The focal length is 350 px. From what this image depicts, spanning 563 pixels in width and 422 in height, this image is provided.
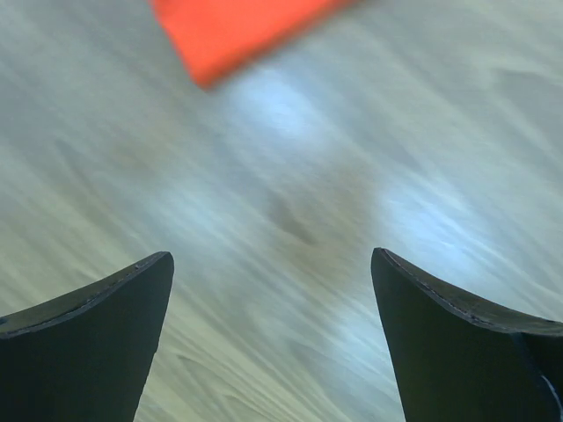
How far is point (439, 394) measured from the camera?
0.09 metres

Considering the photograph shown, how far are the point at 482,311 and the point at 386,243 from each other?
0.14 m

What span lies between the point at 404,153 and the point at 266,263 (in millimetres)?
114

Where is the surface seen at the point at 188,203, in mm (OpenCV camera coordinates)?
(-65, -7, 239)

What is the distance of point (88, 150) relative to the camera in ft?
0.80

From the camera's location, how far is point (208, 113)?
0.23m

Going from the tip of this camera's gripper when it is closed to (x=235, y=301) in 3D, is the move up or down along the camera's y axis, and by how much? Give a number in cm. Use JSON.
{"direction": "down", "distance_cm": 4.3}

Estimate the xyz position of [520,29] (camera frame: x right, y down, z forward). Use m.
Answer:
(0.136, -0.106, 0.197)

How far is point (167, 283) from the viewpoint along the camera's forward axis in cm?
14.3

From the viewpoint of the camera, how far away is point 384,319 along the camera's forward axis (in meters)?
0.13

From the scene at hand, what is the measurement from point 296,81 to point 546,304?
21.0cm

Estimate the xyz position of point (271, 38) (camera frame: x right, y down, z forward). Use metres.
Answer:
(-0.007, -0.107, 0.211)

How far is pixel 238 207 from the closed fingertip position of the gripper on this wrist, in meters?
0.09

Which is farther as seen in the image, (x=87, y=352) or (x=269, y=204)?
(x=269, y=204)

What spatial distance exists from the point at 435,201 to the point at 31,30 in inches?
11.62

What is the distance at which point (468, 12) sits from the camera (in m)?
0.20

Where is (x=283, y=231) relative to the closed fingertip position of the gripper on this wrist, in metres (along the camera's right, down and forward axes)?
(0.006, -0.007, 0.083)

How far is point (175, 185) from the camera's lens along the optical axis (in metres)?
0.24

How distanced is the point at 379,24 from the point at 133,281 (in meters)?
0.20

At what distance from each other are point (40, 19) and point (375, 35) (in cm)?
22.5

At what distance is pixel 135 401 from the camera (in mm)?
113

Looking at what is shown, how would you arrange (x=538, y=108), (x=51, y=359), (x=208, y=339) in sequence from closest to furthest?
1. (x=51, y=359)
2. (x=538, y=108)
3. (x=208, y=339)

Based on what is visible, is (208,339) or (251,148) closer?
(251,148)

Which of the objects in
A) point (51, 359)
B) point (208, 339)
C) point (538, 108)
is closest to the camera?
point (51, 359)

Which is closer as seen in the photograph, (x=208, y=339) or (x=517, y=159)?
(x=517, y=159)

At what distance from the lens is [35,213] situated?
257 millimetres

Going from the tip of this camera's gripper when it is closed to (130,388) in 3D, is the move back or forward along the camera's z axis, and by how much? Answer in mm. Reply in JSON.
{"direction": "back", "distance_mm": 40}
